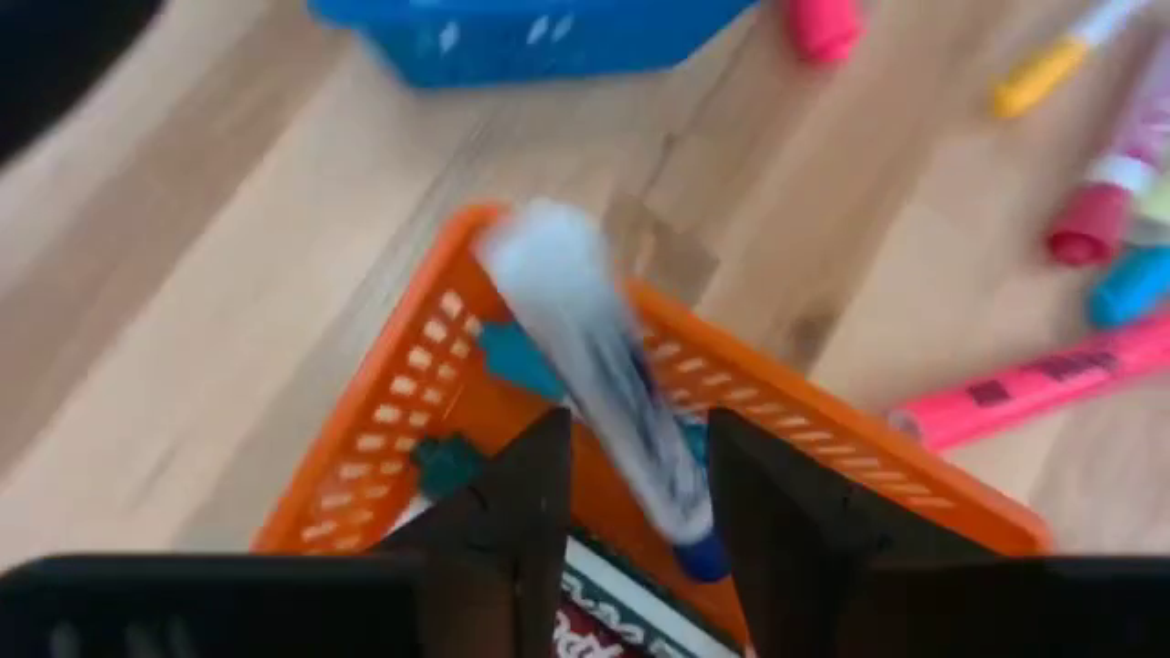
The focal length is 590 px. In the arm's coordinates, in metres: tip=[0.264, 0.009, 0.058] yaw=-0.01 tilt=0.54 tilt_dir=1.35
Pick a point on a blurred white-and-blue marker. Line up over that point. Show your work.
Blurred white-and-blue marker: pixel (604, 373)
Going straight down, the gripper lands at: (640, 438)
Error right in the picture ≈ -0.008 m
Error up in the picture ≈ 0.011 m
Picture right, in the arm's axes = (cos(yaw), sin(yaw)) = (cos(-0.01), sin(-0.01)) = (1.000, -0.010)
Picture up, in the arm's axes = (-sin(yaw), cos(yaw)) = (0.010, 1.000)
Move = error right · picture right + error up · picture up = -0.008 · (1.000, -0.010) + 0.011 · (0.010, 1.000) = (-0.008, 0.011) m
Target = tip + move = (0.264, 0.009) + (-0.008, 0.011) = (0.256, 0.020) m
Length of the move = √((-0.008)² + 0.011²) = 0.014 m
Already lined up (within 0.02 m)? 0.014 < 0.02, so yes
